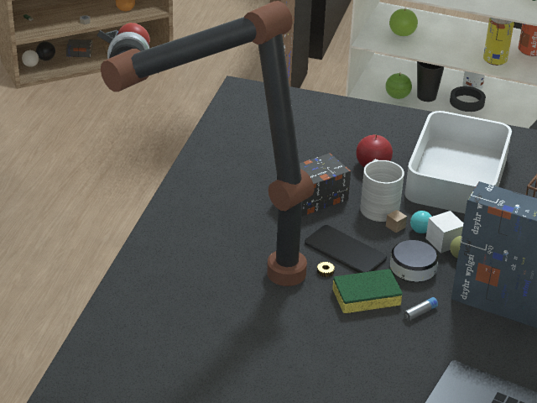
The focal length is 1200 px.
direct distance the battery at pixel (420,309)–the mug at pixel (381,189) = 0.3 m
